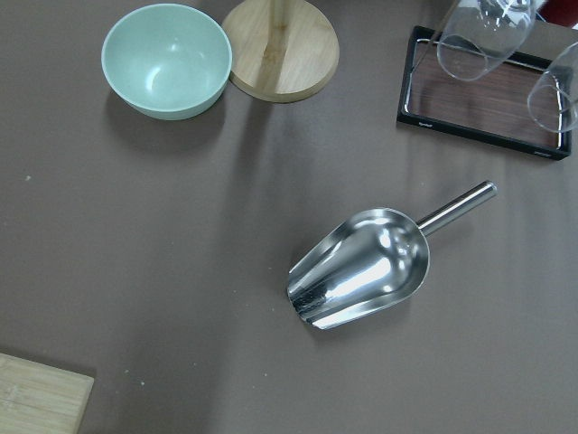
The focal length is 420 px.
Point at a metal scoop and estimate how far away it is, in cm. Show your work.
Pixel: (370, 264)
Edge pixels: (375, 209), (416, 290)
Size in pixels = √((416 - 375)² + (290 - 209)²) = 91 px
True size ≈ 9.0 cm
Distance from the camera = focal length × true size / size in pixels = 420 × 9.0 / 91 = 41.5 cm
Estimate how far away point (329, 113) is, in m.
0.502
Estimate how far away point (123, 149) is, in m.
0.464
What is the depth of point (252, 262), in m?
0.441
